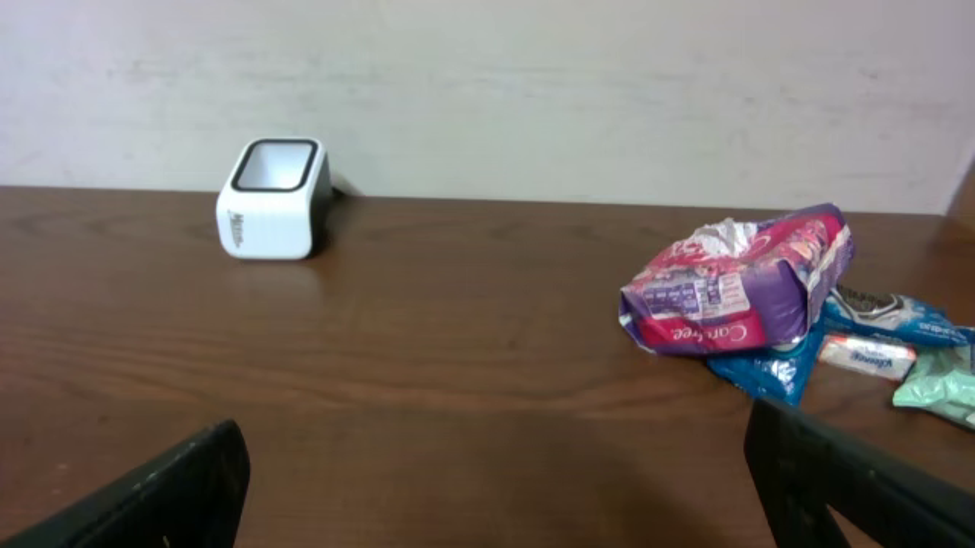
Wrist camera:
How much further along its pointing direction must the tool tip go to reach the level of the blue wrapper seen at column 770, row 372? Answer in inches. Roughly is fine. 8in.
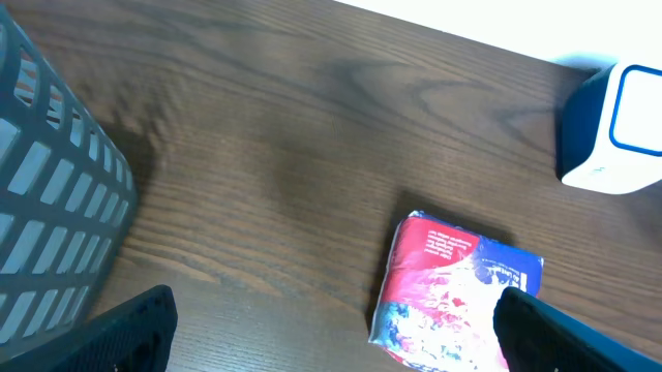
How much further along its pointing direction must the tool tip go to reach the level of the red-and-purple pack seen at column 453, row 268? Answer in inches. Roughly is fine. 6in.
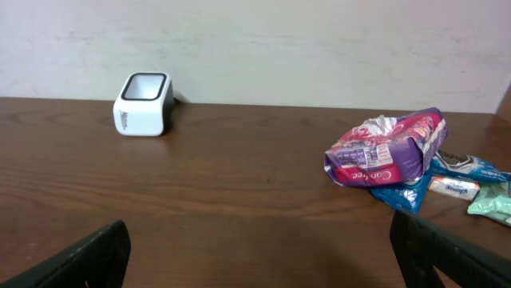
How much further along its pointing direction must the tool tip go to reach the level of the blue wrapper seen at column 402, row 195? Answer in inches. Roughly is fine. 8in.
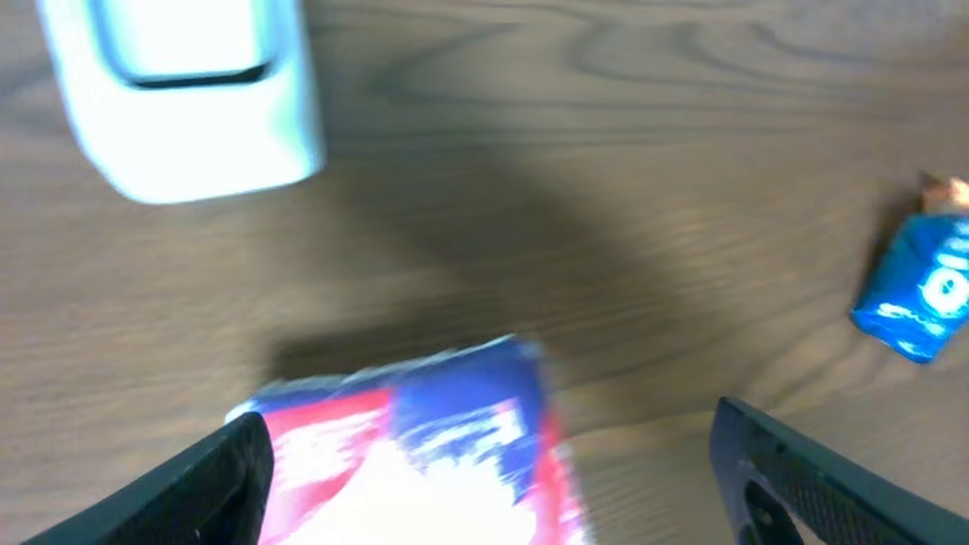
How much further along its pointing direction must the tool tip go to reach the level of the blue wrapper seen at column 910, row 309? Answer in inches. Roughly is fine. 8in.
